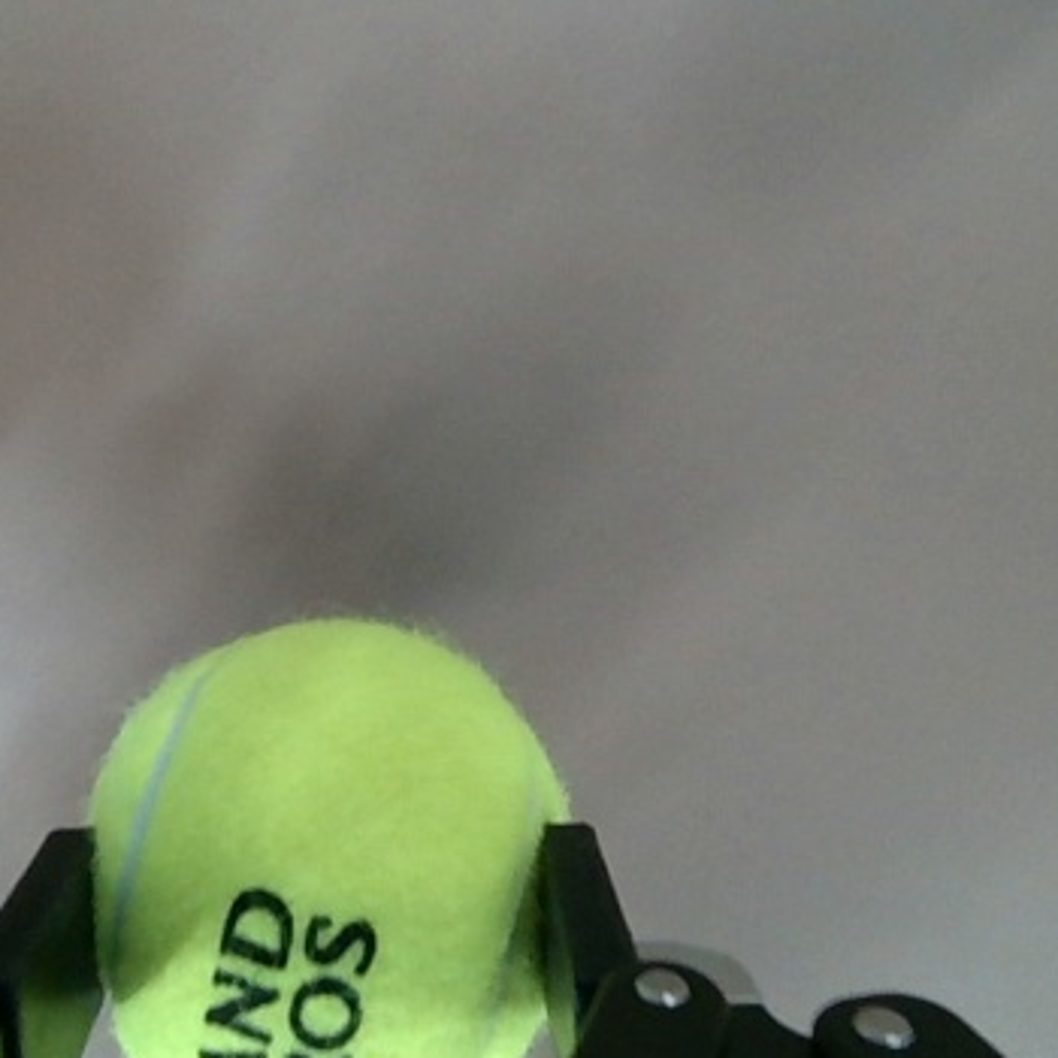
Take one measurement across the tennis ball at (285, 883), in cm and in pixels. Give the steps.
Actual size ≈ 5.4 cm
Opposite edges: (97, 862), (535, 912)
Size in the image = sqrt((535 - 97)^2 + (912 - 862)^2) = 441 px
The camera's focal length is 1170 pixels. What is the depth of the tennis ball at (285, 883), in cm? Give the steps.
Distance from the camera = focal length * actual size / size in the image = 1170 * 5.4 / 441 = 14.3 cm
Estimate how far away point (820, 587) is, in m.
0.353
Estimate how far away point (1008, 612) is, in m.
0.348
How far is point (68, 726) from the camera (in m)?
0.416
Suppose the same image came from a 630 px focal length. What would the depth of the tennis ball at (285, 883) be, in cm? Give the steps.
Distance from the camera = focal length * actual size / size in the image = 630 * 5.4 / 441 = 7.7 cm
